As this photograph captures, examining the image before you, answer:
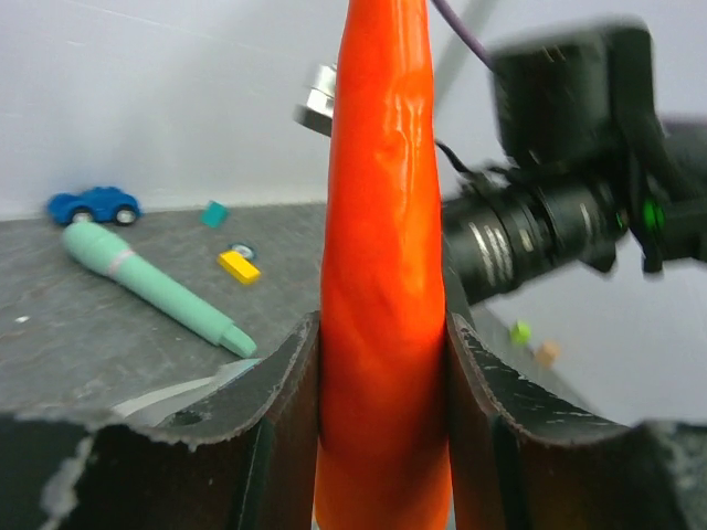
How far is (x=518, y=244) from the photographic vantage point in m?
0.223

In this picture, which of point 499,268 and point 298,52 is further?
point 298,52

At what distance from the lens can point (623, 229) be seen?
0.235 m

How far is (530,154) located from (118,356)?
0.423 meters

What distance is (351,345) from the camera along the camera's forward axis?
123 mm

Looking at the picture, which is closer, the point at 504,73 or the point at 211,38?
the point at 504,73

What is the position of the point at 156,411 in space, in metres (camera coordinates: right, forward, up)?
(-0.177, 0.445, -0.132)

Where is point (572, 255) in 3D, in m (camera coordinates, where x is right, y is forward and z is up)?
(0.111, 0.232, 0.005)

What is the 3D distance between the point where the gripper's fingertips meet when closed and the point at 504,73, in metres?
0.137

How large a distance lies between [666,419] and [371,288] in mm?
773

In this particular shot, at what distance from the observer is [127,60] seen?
552mm

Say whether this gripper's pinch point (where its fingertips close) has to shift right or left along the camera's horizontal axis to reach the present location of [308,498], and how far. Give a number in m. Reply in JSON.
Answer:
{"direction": "left", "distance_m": 0.020}

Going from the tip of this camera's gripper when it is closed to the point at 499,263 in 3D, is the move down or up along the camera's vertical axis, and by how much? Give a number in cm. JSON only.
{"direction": "up", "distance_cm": 2.0}

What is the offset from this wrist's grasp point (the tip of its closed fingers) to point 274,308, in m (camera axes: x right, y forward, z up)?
(-0.109, 0.464, -0.036)

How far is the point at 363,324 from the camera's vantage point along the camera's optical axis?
12.2cm

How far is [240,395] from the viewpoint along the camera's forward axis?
87mm

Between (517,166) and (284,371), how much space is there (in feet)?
0.591

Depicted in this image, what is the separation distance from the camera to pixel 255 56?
0.642 meters

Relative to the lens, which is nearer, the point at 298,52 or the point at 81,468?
the point at 81,468

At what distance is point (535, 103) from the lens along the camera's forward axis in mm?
210

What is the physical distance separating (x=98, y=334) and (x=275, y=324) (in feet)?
0.615

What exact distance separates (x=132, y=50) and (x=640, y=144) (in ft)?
1.764

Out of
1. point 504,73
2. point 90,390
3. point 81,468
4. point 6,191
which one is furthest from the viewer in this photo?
point 6,191

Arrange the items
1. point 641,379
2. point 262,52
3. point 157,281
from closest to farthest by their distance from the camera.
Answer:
point 157,281
point 262,52
point 641,379

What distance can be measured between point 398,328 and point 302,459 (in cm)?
3.9

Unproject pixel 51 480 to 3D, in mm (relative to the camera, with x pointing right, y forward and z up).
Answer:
(-20, 33, -14)

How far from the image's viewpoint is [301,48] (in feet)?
2.207
